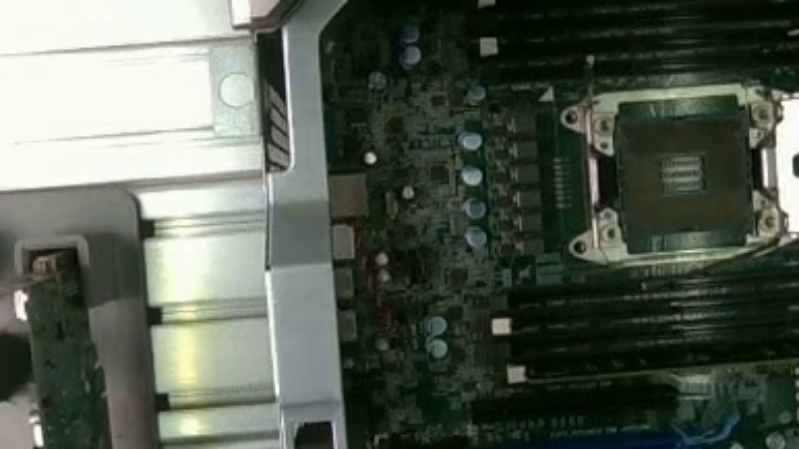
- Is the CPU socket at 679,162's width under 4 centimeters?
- No
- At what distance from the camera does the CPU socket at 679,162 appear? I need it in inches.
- 13.8 inches
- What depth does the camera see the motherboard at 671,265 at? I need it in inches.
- 13.9 inches
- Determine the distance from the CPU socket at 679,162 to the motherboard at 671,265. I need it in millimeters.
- 45 millimeters
